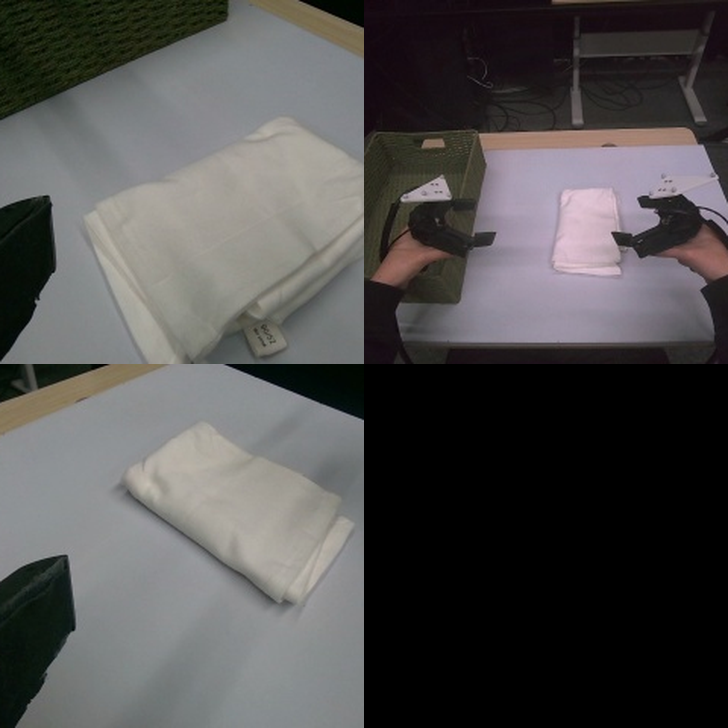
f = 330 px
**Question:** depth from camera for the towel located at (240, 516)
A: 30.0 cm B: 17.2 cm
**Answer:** A

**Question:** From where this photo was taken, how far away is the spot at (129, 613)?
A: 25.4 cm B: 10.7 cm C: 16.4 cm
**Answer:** A

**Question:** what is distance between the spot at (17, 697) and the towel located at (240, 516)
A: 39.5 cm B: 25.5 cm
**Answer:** B

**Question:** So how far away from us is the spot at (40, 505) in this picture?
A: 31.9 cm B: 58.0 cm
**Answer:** A

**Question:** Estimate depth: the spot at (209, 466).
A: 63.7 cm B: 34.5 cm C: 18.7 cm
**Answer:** B

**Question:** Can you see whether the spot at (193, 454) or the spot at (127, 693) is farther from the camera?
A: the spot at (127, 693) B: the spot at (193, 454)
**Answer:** B

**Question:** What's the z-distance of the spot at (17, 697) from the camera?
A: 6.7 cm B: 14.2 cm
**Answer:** A

